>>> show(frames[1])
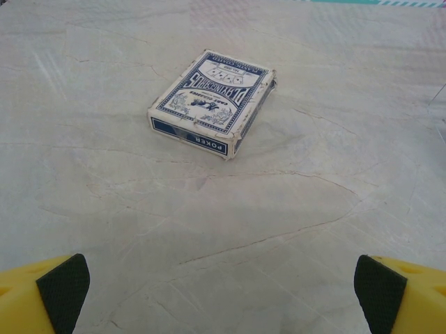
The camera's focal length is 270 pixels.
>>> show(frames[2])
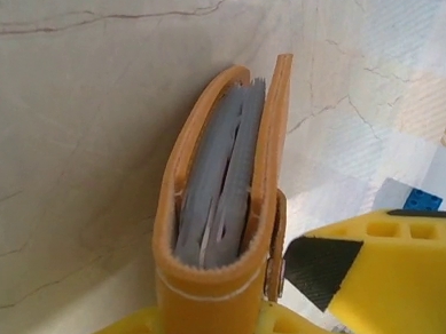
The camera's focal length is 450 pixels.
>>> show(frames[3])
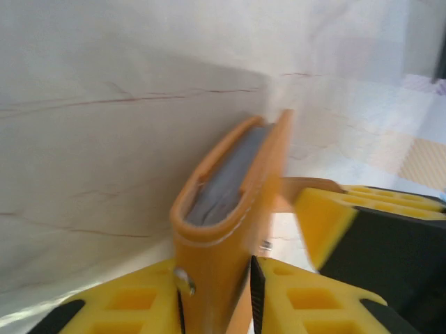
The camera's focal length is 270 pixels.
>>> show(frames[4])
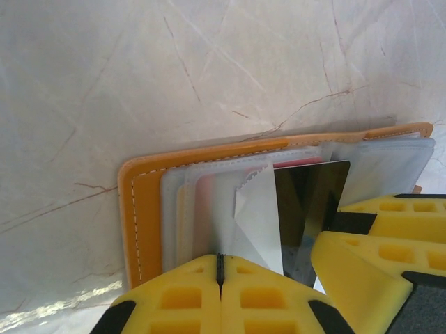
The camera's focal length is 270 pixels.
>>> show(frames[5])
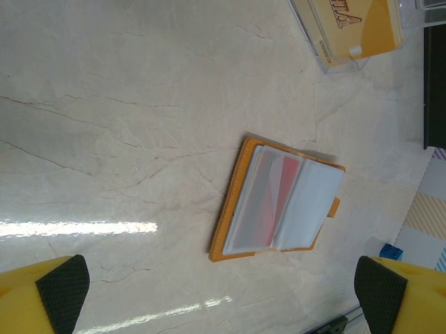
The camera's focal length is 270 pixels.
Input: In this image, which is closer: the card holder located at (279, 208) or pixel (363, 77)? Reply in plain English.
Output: Of the card holder located at (279, 208) and pixel (363, 77), nearest the camera position is the card holder located at (279, 208).
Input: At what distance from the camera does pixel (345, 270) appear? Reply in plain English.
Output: By my estimate, pixel (345, 270) is 461 mm from the camera.
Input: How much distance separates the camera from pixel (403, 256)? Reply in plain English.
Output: From the viewpoint of this photo, pixel (403, 256) is 662 mm away.
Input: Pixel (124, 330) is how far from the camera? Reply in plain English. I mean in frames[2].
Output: The image puts pixel (124, 330) at a depth of 77 mm.
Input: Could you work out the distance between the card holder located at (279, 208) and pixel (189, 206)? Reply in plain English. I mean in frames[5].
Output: distance from the card holder located at (279, 208) to pixel (189, 206) is roughly 95 mm
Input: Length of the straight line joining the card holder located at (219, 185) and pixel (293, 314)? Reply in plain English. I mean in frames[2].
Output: The distance of the card holder located at (219, 185) from pixel (293, 314) is about 28 mm.
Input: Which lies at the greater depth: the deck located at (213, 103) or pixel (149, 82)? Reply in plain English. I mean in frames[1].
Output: Between the deck located at (213, 103) and pixel (149, 82), the greater distance from the camera belongs to pixel (149, 82).
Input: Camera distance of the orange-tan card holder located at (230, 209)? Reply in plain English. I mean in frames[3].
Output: The scene depth at the orange-tan card holder located at (230, 209) is 75 mm.
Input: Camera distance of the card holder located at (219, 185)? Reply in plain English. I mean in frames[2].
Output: The z-distance from the camera to the card holder located at (219, 185) is 75 mm.
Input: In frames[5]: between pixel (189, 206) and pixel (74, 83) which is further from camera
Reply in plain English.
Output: Measured from the camera, the farther of pixel (189, 206) and pixel (74, 83) is pixel (189, 206).
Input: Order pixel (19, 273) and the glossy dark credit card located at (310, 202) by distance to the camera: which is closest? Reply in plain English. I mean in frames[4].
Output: When pixel (19, 273) and the glossy dark credit card located at (310, 202) are compared by distance to the camera, the closer is pixel (19, 273).
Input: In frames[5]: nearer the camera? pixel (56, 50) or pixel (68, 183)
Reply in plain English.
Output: Pixel (56, 50) and pixel (68, 183) differ in depth, and the closer of them is pixel (56, 50).
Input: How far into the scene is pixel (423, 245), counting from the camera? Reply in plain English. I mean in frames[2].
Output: Measured from the camera, pixel (423, 245) is 135 mm away.
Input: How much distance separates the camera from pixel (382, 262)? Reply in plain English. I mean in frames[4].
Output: The camera is separated from pixel (382, 262) by 87 mm.
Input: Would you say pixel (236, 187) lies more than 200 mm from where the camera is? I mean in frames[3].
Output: No
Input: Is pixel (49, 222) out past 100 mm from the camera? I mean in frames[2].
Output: No
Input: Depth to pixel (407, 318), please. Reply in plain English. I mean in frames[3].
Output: The image puts pixel (407, 318) at a depth of 108 mm.
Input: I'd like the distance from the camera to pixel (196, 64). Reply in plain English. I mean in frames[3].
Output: Pixel (196, 64) appears at a camera distance of 85 mm.
